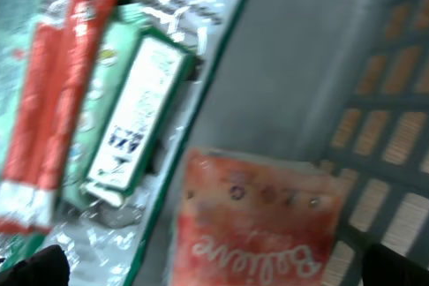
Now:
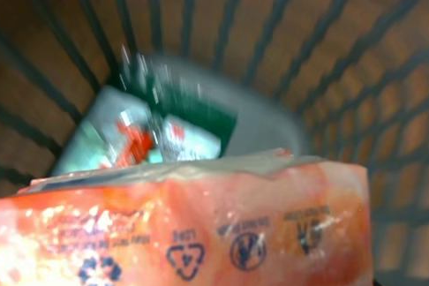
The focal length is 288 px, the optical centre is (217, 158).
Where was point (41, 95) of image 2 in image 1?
out of view
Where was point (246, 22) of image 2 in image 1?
out of view
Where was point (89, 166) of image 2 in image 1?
[29, 29]
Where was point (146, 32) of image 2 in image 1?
out of view
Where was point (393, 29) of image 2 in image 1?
out of view
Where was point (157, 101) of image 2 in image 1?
out of view
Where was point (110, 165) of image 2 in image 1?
[60, 25]
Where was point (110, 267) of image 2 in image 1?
moved
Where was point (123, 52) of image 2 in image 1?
out of view
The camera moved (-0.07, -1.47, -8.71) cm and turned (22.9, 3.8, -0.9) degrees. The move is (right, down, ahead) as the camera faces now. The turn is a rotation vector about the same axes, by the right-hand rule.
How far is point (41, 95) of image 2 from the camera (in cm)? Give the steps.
In image 1: out of view, so can't triangulate
Depth by eye: about 22.0 cm
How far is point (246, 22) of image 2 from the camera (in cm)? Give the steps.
In image 1: out of view, so can't triangulate
Depth by eye: about 23.1 cm
